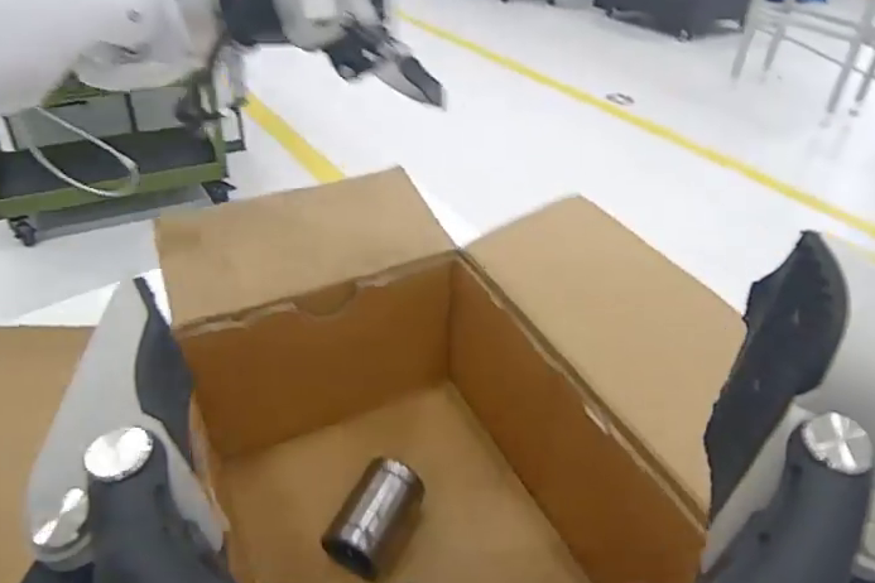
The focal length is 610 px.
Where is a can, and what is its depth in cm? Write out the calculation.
Position in the image: (373, 519)
Endpoints: (347, 499), (408, 537)
Size in pixels = √((408 - 347)² + (537 - 499)²) = 72 px
Actual size ≈ 5.5 cm
Distance from the camera = focal length · actual size / size in pixels = 610 · 5.5 / 72 = 46.6 cm
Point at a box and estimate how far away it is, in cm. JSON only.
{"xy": [299, 271], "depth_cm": 46.3}
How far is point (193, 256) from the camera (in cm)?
46.5
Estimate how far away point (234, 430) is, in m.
0.475
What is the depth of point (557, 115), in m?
2.690
